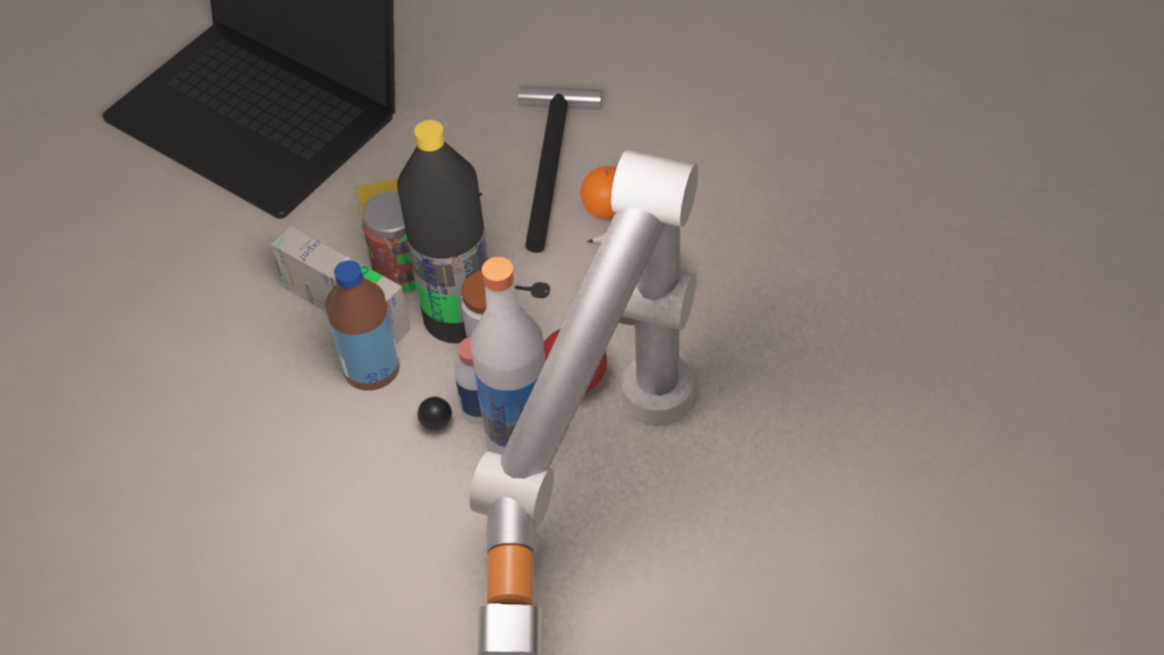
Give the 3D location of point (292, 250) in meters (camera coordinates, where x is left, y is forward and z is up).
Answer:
(0.343, 1.821, 0.091)

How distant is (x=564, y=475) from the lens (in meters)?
1.710

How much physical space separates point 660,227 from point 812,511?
1.276 ft

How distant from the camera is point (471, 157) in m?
2.019

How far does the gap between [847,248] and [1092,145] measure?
371mm

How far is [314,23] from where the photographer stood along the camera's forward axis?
2.052 meters

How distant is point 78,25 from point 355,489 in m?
0.927

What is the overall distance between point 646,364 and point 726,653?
0.325m

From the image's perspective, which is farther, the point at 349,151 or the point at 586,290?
the point at 349,151

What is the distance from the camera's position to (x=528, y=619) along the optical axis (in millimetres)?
1484

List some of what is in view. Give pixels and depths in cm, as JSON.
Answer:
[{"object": "bottle", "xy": [441, 228], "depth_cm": 166.9}, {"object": "hammer", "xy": [551, 149], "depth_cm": 198.7}]

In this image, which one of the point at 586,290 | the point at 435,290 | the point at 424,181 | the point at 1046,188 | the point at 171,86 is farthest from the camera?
the point at 171,86

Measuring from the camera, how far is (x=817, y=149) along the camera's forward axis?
200.3 centimetres

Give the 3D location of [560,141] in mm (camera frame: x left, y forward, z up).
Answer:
(28, 2005, 242)

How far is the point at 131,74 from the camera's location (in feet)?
7.041

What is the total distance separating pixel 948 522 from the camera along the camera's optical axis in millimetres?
1654

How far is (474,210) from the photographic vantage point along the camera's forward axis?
168.1cm

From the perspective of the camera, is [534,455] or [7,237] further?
[7,237]
